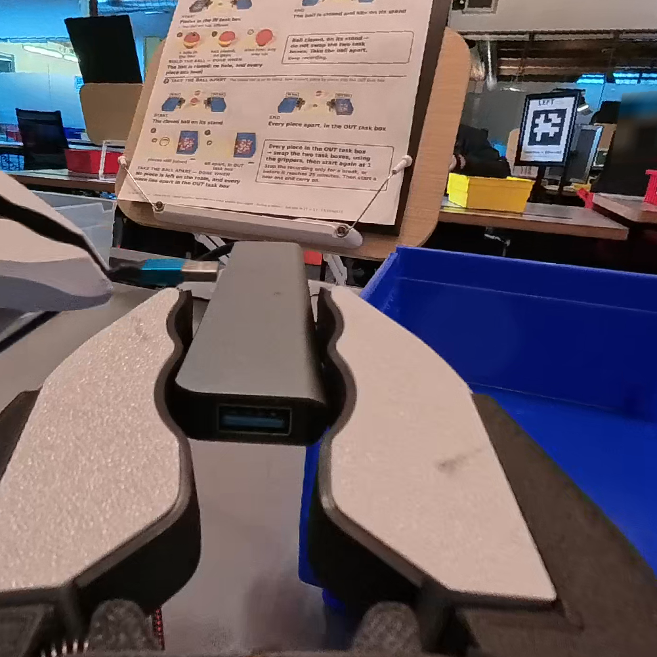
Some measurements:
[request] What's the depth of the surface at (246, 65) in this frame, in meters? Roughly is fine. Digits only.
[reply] 0.55
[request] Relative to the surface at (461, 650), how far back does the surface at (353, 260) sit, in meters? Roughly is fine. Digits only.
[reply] 2.00
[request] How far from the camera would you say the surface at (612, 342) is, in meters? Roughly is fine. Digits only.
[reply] 0.42
